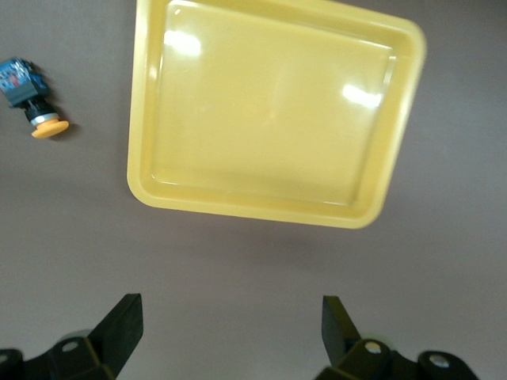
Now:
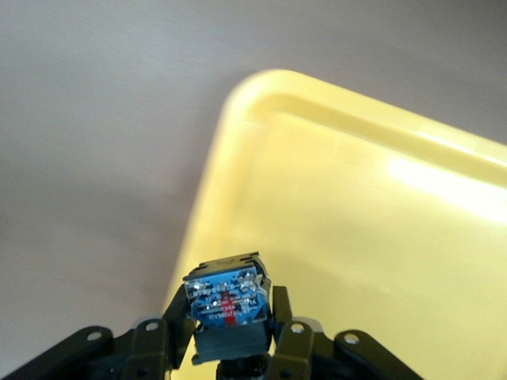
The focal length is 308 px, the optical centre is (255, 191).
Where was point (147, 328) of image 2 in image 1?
on the gripper
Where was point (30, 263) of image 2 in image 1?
[28, 134]
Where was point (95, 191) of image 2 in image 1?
[63, 75]
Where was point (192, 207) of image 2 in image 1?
[131, 76]
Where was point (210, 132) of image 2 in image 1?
[132, 21]
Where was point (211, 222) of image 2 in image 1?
[142, 76]
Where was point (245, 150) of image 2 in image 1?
[155, 28]
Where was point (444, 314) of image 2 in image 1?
[311, 128]
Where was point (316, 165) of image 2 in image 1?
[205, 34]
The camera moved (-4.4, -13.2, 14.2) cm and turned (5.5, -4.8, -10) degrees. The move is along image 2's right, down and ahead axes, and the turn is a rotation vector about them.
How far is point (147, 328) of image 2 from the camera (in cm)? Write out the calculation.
Match in image 1: it moves with the camera, so can't triangulate
Estimated depth ≈ 11.5 cm
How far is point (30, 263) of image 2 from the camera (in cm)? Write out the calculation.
Match in image 1: (28, 134)
Lens distortion: small
Corrected for the turn = (28, 134) rotated by (-5.5, 4.8, 10) degrees = (79, 133)
Shift in y = 133 - 263 = -130 px
Pixels from centre = 133 - 191 = -58 px
Depth = (focal length × move down - pixels from centre × move ahead) / shift = (308 × (-13.2) - (-58) × 14.2) / (-130) = (-4065.6 - (-823.6)) / (-130) = -3242 / (-130) = 24.9 cm
